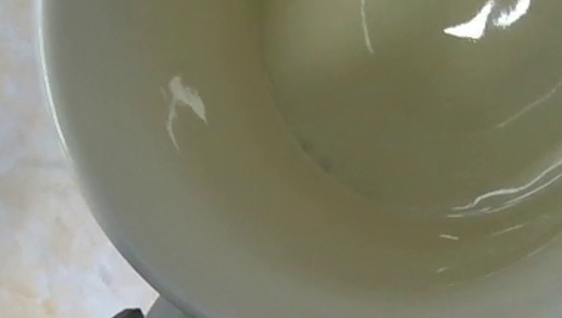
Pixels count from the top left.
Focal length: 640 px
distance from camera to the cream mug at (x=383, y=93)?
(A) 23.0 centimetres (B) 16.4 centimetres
(B)
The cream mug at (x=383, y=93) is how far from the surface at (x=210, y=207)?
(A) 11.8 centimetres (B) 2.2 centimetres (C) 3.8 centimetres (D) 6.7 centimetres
(D)
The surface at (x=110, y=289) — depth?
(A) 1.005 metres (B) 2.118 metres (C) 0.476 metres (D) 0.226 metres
(D)
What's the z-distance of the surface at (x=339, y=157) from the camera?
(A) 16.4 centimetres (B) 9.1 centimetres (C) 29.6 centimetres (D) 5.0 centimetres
(A)
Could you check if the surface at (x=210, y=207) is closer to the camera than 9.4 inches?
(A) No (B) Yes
(B)
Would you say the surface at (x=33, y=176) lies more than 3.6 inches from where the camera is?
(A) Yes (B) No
(A)
